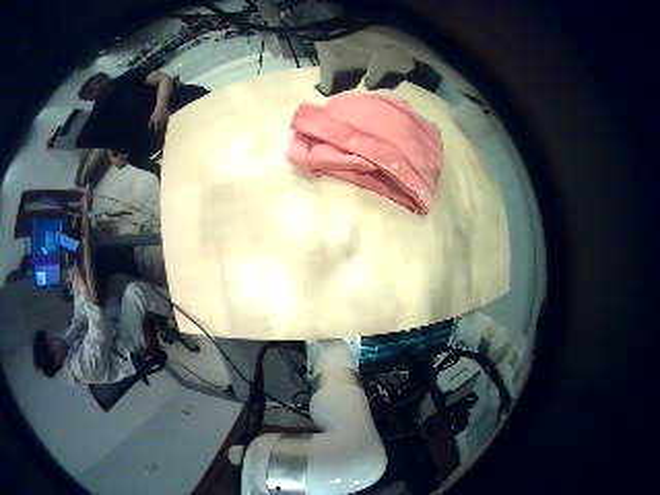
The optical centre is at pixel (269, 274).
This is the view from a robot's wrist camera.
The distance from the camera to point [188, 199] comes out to 13.6 inches.
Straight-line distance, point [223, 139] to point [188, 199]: 7.1 inches.
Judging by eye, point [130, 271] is 56.0 inches from the camera.
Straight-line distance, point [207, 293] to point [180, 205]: 9.8 inches.
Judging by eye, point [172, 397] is 51.3 inches from the camera.
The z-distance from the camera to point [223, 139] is 11.7 inches.
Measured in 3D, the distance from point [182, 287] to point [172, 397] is 75.5 inches.
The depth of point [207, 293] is 14.5 inches.
